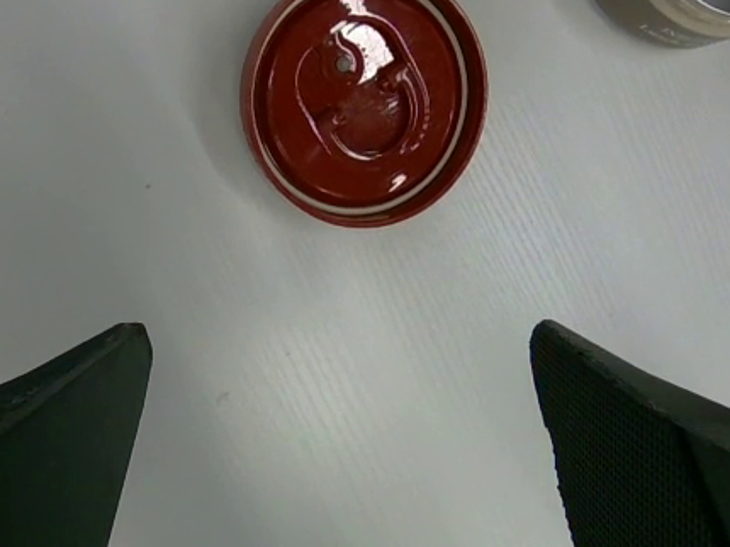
Q1. Give me the depth of pixel x=155, y=189. I need it in centimeters.
A1. 30.6 centimetres

Q2. From the camera, how far is pixel x=557, y=119, in centimeters?
A2. 35.2 centimetres

Q3. For this image, determine the depth of pixel x=175, y=462. I need it in centimeters.
A3. 31.9 centimetres

